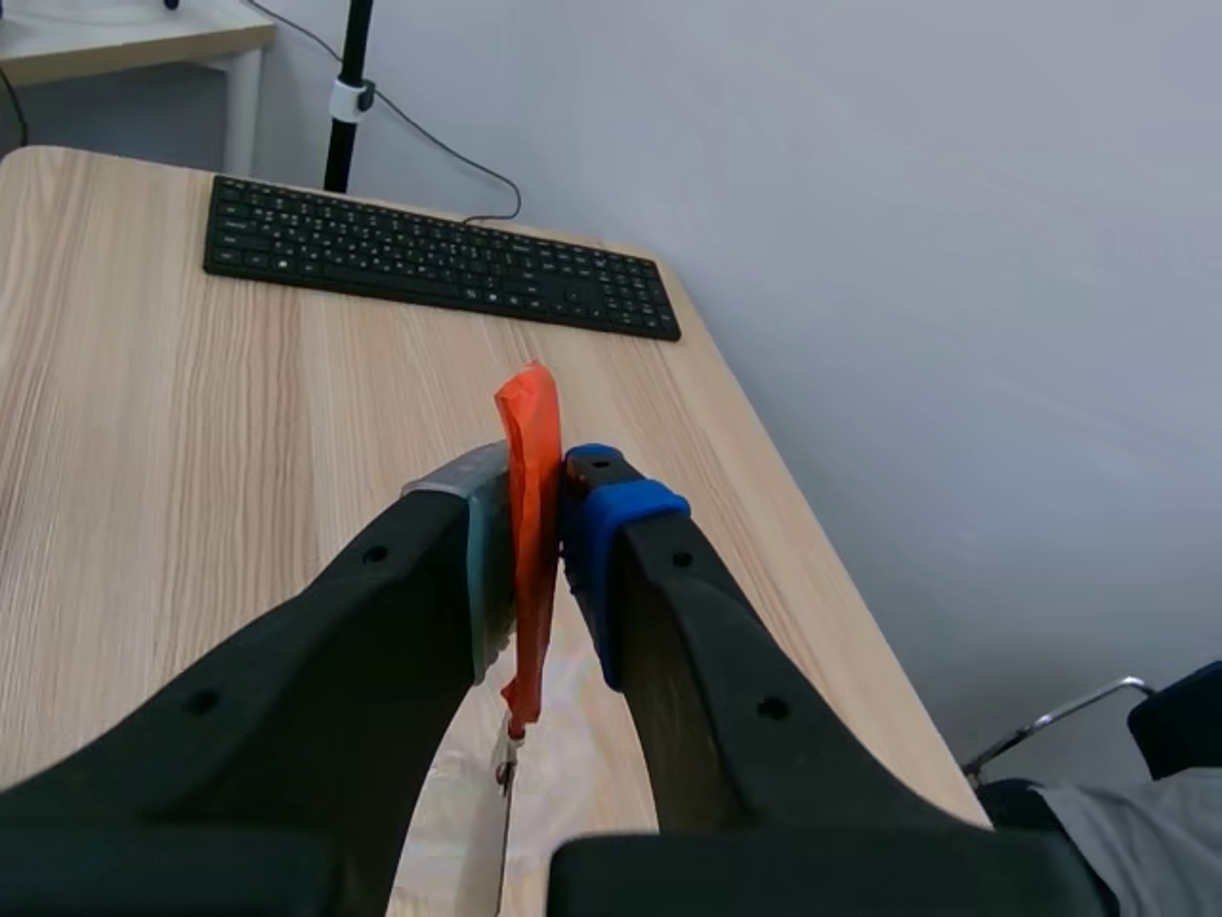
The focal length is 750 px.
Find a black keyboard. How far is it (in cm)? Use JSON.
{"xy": [273, 234], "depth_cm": 59.2}
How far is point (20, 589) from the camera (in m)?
0.363
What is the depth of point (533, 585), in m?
0.119
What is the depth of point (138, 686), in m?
0.353
